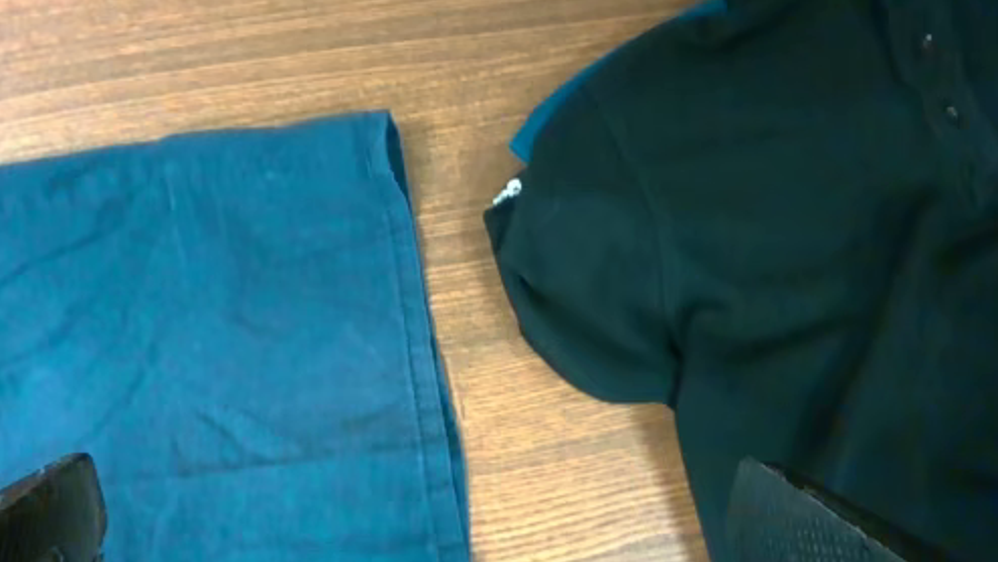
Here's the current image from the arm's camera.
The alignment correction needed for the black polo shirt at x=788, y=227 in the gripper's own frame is 0.17 m right and 0.05 m down.
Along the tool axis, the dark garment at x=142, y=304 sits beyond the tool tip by 0.20 m.
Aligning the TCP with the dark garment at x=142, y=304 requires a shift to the left.
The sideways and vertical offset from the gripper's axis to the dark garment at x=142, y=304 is 0.14 m left and 0.08 m down.
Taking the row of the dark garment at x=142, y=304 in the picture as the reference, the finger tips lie below it.
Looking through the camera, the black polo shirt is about 0.30 m away.
